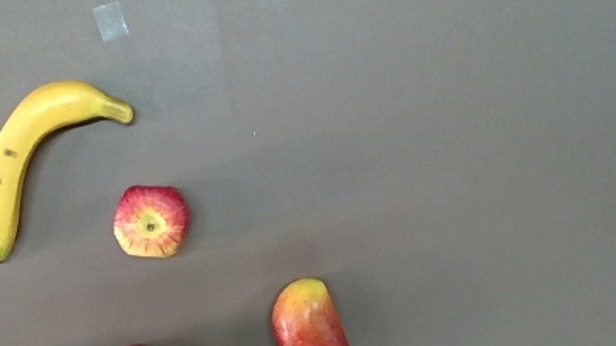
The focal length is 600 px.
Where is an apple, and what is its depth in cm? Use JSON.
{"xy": [150, 213], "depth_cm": 51.0}
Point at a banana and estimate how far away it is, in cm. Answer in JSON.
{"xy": [54, 105], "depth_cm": 51.3}
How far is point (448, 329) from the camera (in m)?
0.599
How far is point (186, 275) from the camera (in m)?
0.583
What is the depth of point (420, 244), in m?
0.577
